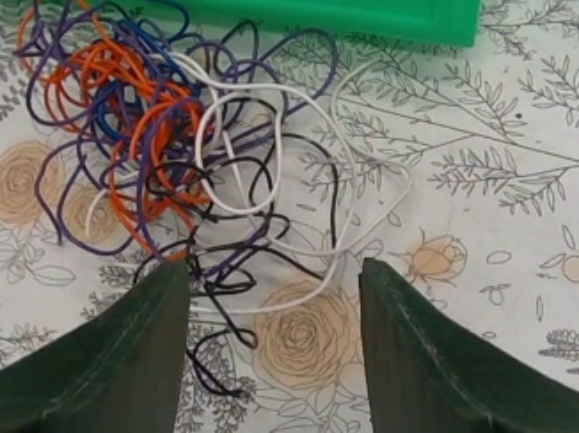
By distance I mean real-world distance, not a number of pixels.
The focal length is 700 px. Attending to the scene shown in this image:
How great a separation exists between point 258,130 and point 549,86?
0.114 meters

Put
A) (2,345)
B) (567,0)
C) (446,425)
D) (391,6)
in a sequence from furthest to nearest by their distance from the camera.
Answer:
(2,345) > (567,0) > (391,6) > (446,425)

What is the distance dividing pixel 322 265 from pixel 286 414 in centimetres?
5.5

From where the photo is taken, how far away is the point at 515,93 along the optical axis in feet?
0.863

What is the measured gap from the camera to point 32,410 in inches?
2.86

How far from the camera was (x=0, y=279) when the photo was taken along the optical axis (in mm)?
298

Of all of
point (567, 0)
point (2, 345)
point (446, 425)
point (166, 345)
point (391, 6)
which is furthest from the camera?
point (2, 345)

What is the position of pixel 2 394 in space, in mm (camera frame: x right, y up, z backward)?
(-32, -20, -79)

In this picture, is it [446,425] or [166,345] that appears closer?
[446,425]

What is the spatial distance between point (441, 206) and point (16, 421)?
0.692ft

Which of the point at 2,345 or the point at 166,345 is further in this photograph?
the point at 2,345

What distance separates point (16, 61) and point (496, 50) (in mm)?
222

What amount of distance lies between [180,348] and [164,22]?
8.35 inches

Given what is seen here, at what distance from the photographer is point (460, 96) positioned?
0.268 metres

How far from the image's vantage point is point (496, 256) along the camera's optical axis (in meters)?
0.248

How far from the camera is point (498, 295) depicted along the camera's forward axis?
0.800 ft

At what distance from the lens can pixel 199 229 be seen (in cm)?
28.0

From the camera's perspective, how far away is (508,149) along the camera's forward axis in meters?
0.258

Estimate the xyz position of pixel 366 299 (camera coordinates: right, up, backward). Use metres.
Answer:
(0.015, -0.016, -0.141)

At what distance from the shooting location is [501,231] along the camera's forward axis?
0.250 m

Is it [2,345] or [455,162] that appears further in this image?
[2,345]

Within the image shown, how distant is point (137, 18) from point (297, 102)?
0.288ft

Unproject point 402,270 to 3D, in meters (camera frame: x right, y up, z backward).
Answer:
(0.041, -0.019, -0.255)
